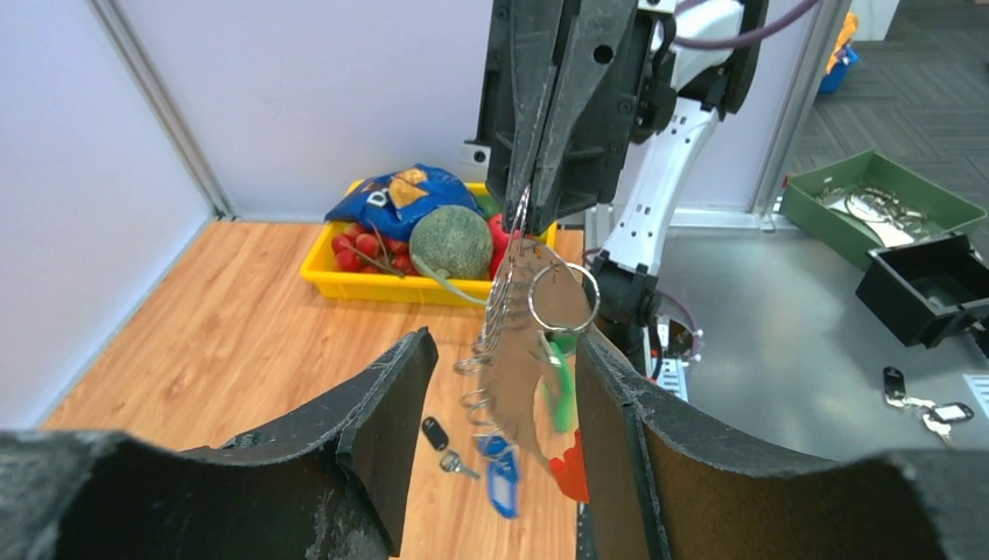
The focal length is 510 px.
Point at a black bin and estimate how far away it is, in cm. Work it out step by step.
Position in the image: (939, 280)
Opposite edges: (914, 243), (935, 345)
Size in the image = √((935 − 914)² + (345 − 243)²) = 104 px
True size ≈ 14.0 cm
Distance from the camera = focal length × true size ÷ size in the image = 510 × 14.0 ÷ 104 = 68.7 cm
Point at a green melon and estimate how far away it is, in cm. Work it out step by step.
Position in the image: (451, 244)
Opposite edges: (409, 242), (492, 242)
Size in the image = 492 − 409 = 83 px
True size ≈ 11.7 cm
Distance from the camera = focal length × true size ÷ size in the image = 510 × 11.7 ÷ 83 = 71.9 cm
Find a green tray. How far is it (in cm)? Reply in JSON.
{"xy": [867, 168], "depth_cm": 86.6}
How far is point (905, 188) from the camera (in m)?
0.819
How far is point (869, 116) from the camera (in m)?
2.636
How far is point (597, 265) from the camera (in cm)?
58.9
